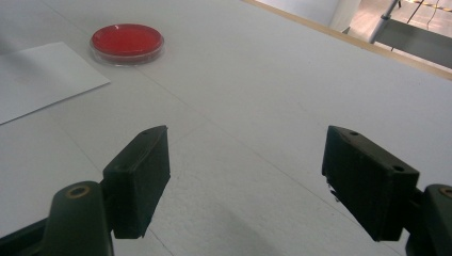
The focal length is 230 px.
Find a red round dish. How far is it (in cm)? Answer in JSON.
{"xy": [126, 44], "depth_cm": 25.4}
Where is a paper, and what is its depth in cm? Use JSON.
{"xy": [46, 74], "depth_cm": 22.0}
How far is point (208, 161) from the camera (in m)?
0.172
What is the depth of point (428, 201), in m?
0.061
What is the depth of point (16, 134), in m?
0.167
